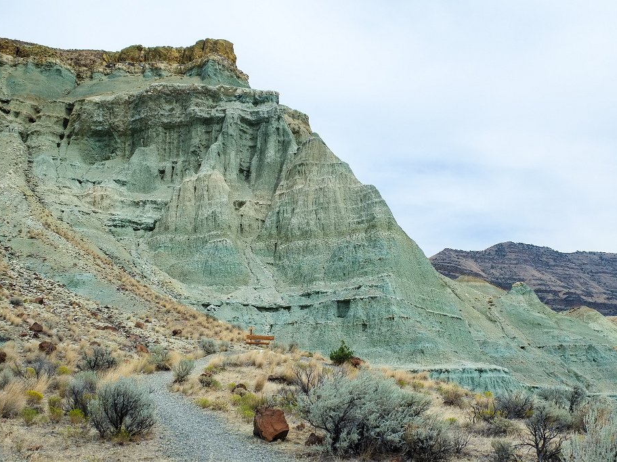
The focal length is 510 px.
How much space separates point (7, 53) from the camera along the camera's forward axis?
59.2 meters

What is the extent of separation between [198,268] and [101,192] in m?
12.8

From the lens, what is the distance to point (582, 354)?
48.2 m

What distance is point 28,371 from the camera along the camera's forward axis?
43.1ft

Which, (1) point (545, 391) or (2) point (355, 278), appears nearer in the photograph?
(1) point (545, 391)

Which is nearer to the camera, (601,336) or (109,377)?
(109,377)

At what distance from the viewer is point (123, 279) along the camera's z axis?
112 feet

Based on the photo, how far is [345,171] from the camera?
5177 cm

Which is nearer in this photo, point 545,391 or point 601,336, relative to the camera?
point 545,391

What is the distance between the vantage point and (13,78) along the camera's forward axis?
184ft

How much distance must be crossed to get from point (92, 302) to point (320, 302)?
61.2 ft

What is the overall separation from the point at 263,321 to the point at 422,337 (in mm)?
12333

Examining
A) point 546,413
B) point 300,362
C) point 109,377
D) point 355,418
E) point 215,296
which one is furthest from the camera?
point 215,296

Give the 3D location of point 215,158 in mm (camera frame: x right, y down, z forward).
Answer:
(-9505, -7370, 52144)

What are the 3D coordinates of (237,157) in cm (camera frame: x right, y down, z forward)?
(-758, -787, 5468)

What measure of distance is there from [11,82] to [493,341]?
55.5 m

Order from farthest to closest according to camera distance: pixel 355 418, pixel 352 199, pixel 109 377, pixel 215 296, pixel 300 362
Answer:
pixel 352 199
pixel 215 296
pixel 300 362
pixel 109 377
pixel 355 418

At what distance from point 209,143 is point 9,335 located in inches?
1549

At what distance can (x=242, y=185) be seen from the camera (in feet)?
178

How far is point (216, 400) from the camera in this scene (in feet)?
40.4

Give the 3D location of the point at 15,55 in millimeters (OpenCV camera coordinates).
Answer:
(-34285, -20588, 59841)

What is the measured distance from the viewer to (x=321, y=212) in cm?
4826

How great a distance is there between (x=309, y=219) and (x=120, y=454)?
40272 mm
